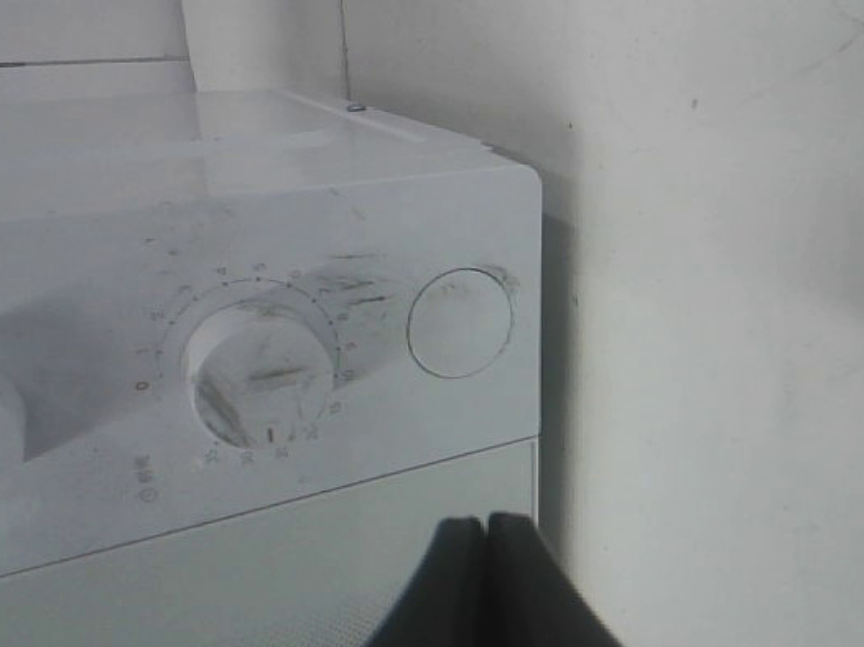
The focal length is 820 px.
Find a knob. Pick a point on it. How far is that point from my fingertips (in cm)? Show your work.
Where the fingertips would meet: at (480, 576), depth ≈ 12.0 cm
Knob: at (259, 371), depth ≈ 21.3 cm
Forward = object depth - fingertip depth = 21.3 - 12.0 = 9.3 cm
Right of the fingertips ≈ -5.7 cm
Down from the fingertips ≈ -2.9 cm
Straight-line distance = √(forward² + right² + down²) = √(9.3² + (-5.7)² + (-2.9)²) = 11.3 cm
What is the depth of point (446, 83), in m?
0.34
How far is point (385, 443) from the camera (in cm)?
25.7
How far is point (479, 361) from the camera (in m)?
0.26
